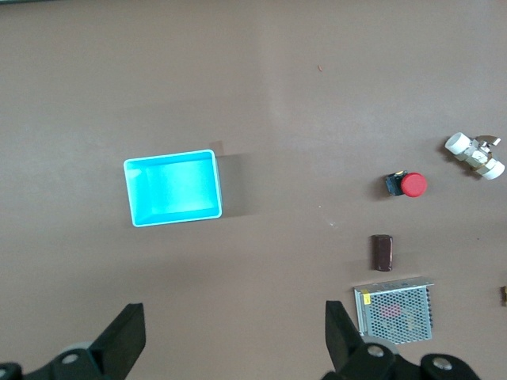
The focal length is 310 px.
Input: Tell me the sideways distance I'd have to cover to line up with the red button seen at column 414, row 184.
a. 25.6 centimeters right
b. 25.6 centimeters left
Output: a
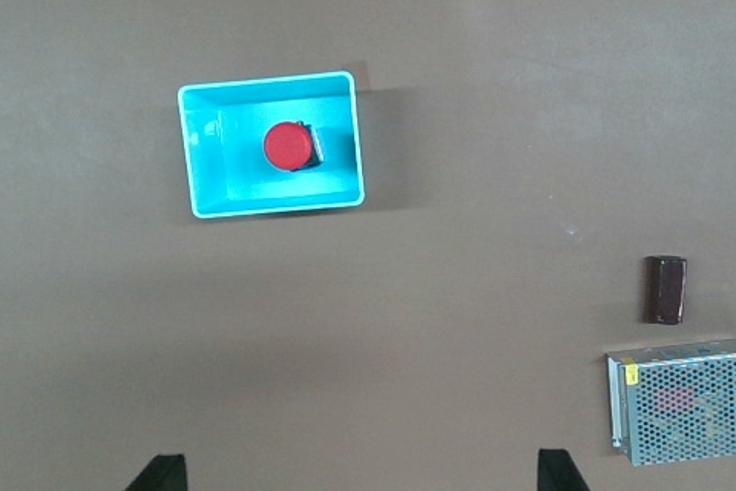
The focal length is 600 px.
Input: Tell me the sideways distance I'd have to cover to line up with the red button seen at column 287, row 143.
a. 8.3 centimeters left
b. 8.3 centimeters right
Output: a
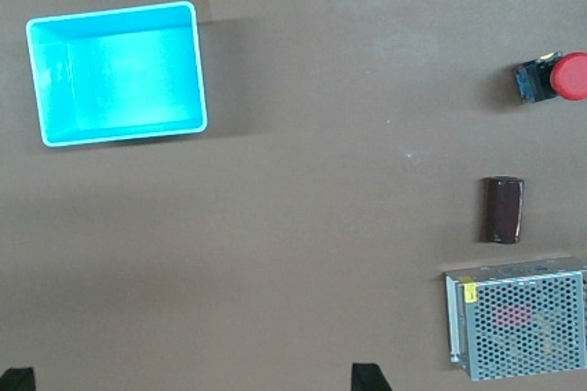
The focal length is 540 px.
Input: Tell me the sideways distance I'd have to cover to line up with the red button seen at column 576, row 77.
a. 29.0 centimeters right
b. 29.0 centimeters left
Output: a
